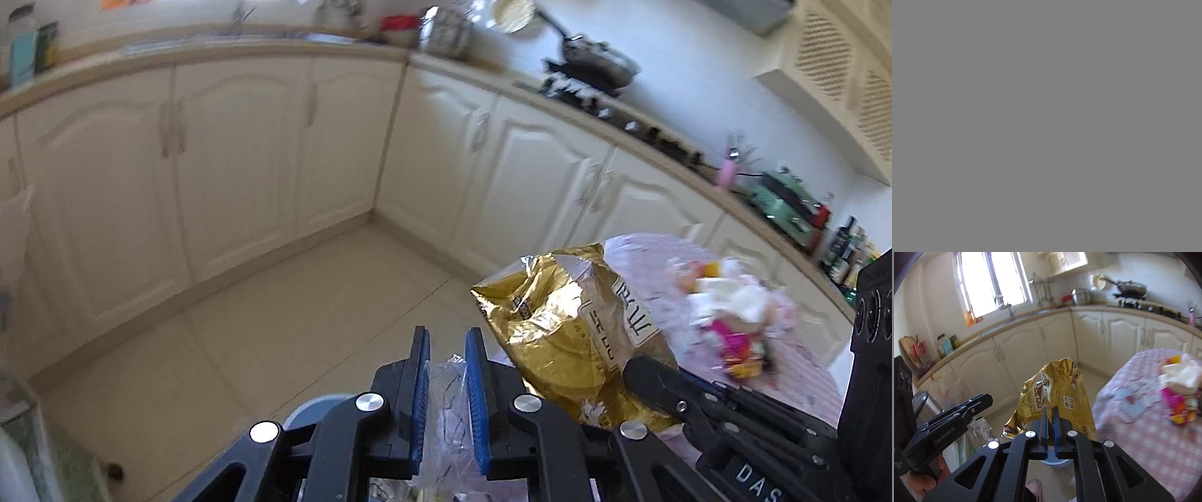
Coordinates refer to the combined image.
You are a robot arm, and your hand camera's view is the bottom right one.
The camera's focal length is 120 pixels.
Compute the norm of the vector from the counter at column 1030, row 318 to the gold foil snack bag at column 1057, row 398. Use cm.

Looks like 99.4 cm.

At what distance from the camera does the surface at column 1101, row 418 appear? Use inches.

Roughly 6.5 in from the viewpoint.

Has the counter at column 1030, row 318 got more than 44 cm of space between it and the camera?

yes

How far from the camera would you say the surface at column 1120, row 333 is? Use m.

I'd say 0.789 m.

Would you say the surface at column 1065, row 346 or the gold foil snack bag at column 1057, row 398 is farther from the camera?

The surface at column 1065, row 346 is deeper.

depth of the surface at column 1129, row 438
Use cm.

11.8 cm or so.

